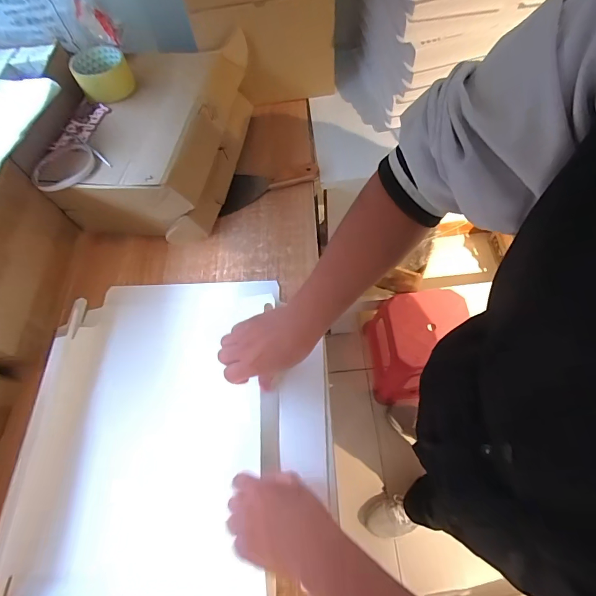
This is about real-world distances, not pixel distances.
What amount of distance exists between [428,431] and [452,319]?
69.4 centimetres

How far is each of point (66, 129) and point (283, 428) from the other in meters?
0.548

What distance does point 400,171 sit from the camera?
1.065 feet

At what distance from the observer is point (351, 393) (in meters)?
1.305

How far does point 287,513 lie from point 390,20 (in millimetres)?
692

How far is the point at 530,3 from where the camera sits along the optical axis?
20.66 inches

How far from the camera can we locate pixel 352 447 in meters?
1.222

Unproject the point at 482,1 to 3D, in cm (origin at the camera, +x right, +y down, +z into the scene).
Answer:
(25.9, -41.7, 51.4)

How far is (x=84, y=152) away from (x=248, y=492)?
51.6 cm

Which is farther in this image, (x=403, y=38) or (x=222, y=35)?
(x=222, y=35)

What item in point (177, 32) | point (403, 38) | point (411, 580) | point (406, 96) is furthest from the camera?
point (411, 580)

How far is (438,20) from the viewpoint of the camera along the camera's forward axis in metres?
0.526

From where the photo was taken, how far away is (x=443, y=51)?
0.553m

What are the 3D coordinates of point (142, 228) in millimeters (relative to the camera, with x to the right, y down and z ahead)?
(-262, -116, 613)

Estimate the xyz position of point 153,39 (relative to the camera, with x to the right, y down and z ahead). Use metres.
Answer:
(-0.286, -0.509, 0.721)

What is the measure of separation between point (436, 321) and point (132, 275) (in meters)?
0.835

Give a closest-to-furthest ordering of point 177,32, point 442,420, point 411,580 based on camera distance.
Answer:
point 442,420 → point 177,32 → point 411,580

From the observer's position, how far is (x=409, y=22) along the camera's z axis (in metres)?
0.531

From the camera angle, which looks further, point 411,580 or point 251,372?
point 411,580

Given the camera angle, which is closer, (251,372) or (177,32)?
(251,372)

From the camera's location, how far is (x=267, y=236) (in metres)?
0.605

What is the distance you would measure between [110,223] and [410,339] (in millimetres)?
803

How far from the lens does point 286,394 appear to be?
1.551 ft
